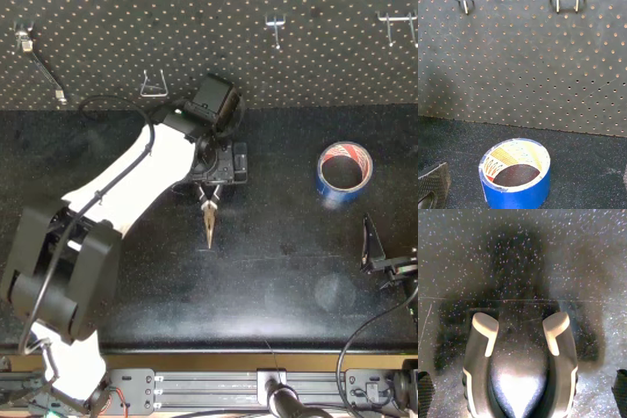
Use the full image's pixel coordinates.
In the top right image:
Input: you're the gripper. is the tape roll at x=515, y=175 less than 39 centimetres from your fingertips?
A: Yes B: No
Output: A
